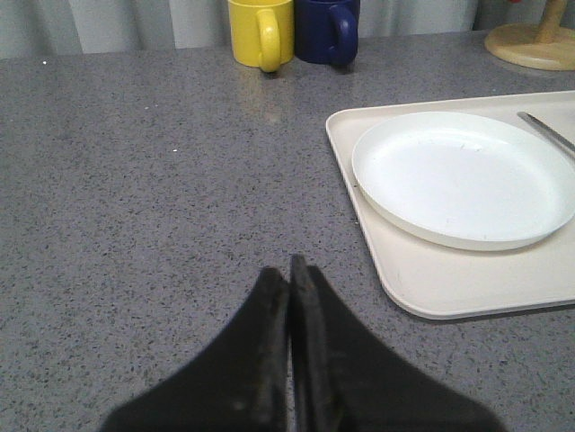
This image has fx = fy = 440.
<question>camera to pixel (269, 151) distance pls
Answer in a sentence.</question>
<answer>Pixel (269, 151) appears at a camera distance of 44.1 cm.</answer>
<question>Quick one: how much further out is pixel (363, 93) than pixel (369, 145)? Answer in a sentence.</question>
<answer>How much farther pixel (363, 93) is than pixel (369, 145) from the camera: 11.0 cm.</answer>
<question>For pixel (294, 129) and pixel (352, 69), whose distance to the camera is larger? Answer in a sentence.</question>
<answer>Given pixel (294, 129) and pixel (352, 69), the farther one from the lens is pixel (352, 69).</answer>
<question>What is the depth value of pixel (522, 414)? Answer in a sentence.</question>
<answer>Pixel (522, 414) sits 23.9 cm from the camera.</answer>
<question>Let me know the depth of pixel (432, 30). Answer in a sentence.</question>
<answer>Measured from the camera, pixel (432, 30) is 68.3 cm away.</answer>
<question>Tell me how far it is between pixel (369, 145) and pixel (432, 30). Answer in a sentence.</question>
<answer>As the crow flies, pixel (369, 145) to pixel (432, 30) is 35.8 cm.</answer>
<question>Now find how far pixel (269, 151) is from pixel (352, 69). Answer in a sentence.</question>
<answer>The Euclidean distance from pixel (352, 69) to pixel (269, 151) measures 22.1 cm.</answer>
